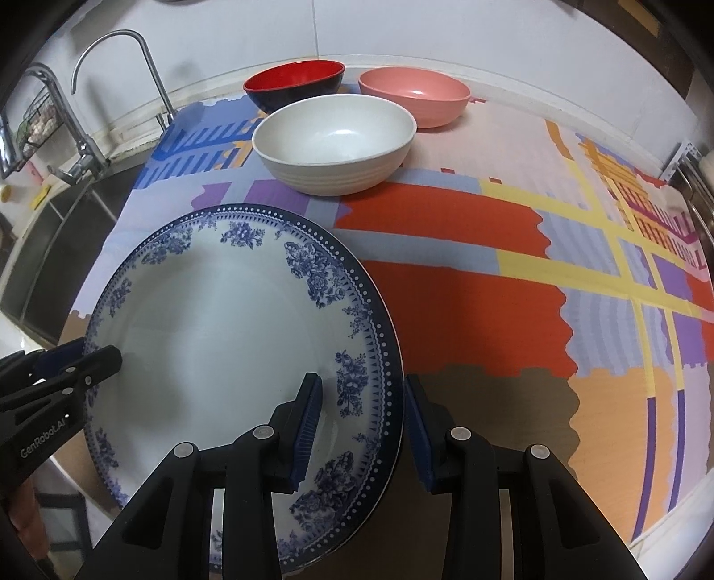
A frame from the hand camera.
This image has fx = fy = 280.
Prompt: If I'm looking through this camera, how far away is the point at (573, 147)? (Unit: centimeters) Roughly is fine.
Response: Depth: 26 cm.

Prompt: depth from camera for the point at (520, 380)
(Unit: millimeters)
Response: Its depth is about 139 mm.

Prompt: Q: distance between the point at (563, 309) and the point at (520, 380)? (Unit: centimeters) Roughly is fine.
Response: About 7 cm.

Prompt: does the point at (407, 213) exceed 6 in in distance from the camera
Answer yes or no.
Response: yes

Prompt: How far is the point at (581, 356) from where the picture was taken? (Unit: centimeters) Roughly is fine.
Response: I'd estimate 14 cm.

